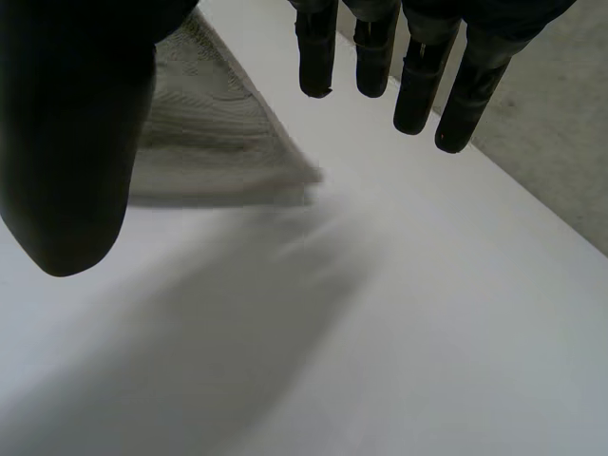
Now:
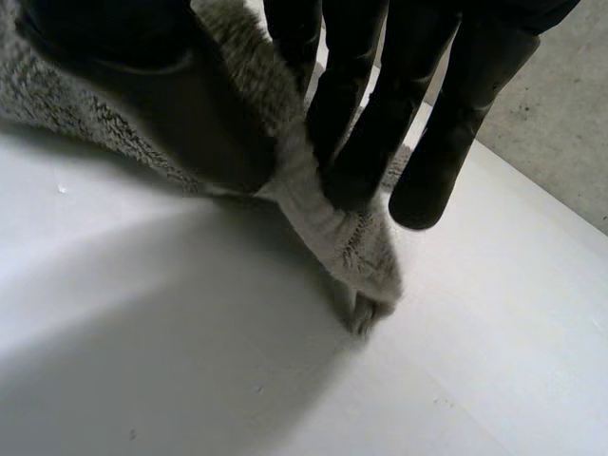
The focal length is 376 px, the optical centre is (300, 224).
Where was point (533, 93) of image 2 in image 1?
[518, 89]
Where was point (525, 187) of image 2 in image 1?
[501, 187]
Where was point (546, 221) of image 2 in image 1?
[514, 227]
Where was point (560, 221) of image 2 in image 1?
[529, 225]
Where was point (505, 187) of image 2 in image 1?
[478, 190]
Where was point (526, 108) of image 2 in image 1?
[511, 104]
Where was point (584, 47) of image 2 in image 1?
[571, 44]
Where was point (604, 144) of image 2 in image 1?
[583, 145]
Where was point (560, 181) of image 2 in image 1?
[538, 179]
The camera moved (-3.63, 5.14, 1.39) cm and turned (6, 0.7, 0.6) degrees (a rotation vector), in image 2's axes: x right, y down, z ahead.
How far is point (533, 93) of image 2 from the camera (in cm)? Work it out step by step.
Same point in image 1: (518, 89)
Lens distortion: small
Without the rotation = (518, 89) rotated by (-6, -0.7, -0.6) degrees = (504, 131)
Disparity in y = 131 - 93 = 38 px
Pixels from centre = 131 - 224 = -93 px
Depth = (focal length * move down - pixels from centre * move ahead) / disparity = (376 * 5.14 - (-93) * 1.39) / 38 = (1932.64 - (-129.27)) / 38 = 2061.91 / 38 = 54.3 cm
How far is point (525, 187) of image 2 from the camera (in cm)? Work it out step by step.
Same point in image 1: (501, 187)
Lens distortion: small
Without the rotation = (501, 187) rotated by (-6, -0.7, -0.6) degrees = (494, 225)
Disparity in y = 225 - 187 = 38 px
Pixels from centre = 225 - 224 = 1 px
Depth = (focal length * move down - pixels from centre * move ahead) / disparity = (376 * 5.14 - 1 * 1.39) / 38 = (1932.64 - 1.39) / 38 = 1931.25 / 38 = 50.8 cm
